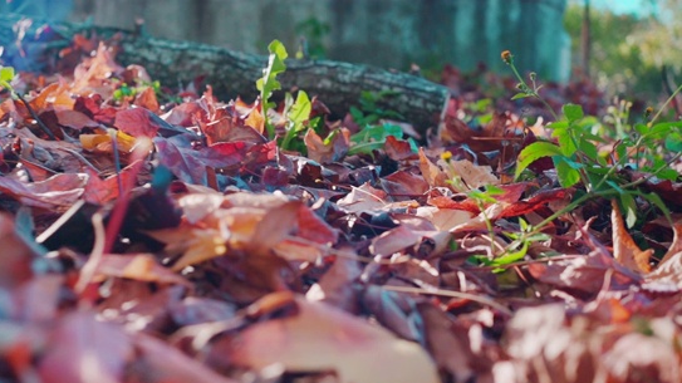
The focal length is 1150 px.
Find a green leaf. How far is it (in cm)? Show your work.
Location: (271, 80)
Endpoints: (266, 133), (278, 40)
Apparent span = sqrt((278 - 266)^2 + (133 - 40)^2) = 94 px
True span: about 12.2 cm
Depth = focal length * true span / apparent span = 1150 * 12.2 / 94 = 149.3 cm
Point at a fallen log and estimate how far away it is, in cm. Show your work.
Location: (297, 75)
Endpoints: (121, 50), (445, 103)
Apparent span = sqrt((445 - 121)^2 + (103 - 50)^2) = 328 px
True span: about 59.1 cm
Depth = focal length * true span / apparent span = 1150 * 59.1 / 328 = 207.2 cm
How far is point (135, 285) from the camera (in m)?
1.027
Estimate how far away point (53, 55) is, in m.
2.293
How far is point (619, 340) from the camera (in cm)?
96.0
